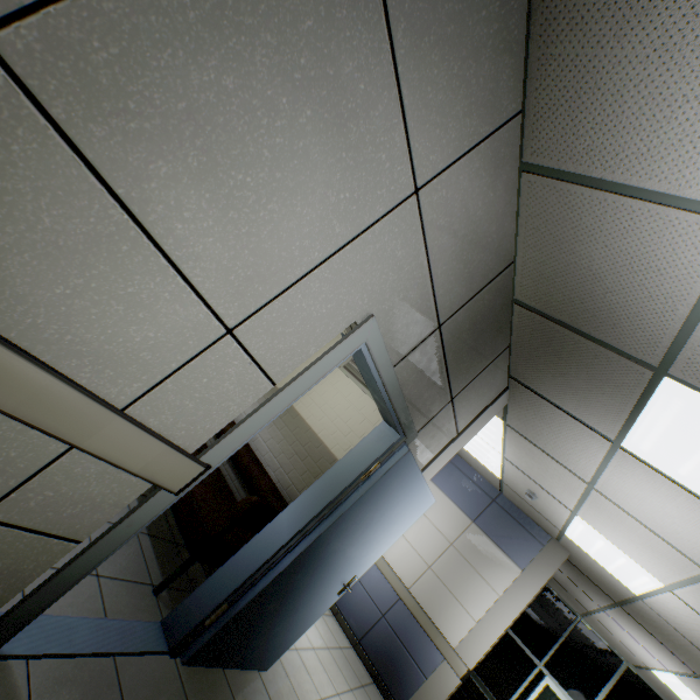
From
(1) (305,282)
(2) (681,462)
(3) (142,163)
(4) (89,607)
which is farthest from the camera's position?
(2) (681,462)

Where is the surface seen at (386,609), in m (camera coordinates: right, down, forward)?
(0.57, 4.00, 5.62)

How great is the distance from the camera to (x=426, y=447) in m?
3.21

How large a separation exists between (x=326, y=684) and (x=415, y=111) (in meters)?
5.12

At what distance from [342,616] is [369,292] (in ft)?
19.5

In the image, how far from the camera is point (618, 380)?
2384mm

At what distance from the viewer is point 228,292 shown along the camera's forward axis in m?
1.36

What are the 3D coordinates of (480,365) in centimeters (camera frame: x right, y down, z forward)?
(106, 13, 301)

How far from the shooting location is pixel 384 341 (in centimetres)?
207

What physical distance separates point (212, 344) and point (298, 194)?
64cm

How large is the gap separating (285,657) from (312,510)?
2118 millimetres

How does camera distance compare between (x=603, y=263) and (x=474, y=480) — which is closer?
(x=603, y=263)

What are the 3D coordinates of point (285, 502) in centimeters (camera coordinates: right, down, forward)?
(-63, 148, 360)

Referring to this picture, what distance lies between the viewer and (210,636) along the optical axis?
7.88ft

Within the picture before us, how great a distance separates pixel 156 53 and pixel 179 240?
1.50 ft

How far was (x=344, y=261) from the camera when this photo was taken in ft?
5.29

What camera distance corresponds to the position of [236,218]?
1246 millimetres

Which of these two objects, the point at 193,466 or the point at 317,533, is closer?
the point at 193,466

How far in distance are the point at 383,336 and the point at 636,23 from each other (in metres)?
1.51

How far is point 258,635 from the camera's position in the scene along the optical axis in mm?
2734

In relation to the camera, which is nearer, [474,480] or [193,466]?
[193,466]

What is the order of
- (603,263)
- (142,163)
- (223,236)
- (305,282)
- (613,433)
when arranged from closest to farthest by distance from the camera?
(142,163)
(223,236)
(305,282)
(603,263)
(613,433)

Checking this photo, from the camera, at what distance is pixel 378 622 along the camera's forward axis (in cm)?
556
